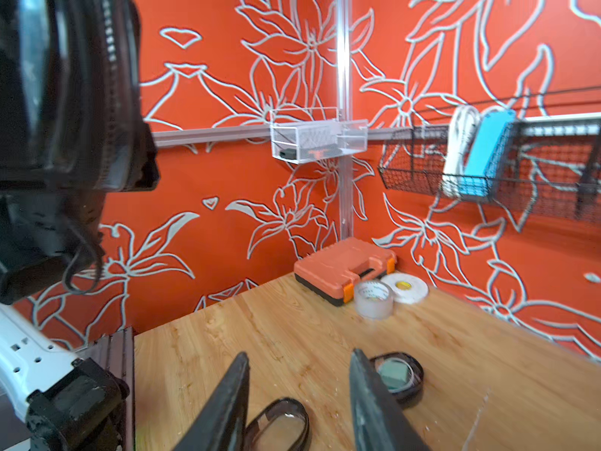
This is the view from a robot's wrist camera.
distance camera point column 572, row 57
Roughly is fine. 42 centimetres or so.
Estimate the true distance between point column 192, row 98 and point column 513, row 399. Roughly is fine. That's roughly 84 centimetres.
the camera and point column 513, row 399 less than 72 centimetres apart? Yep.
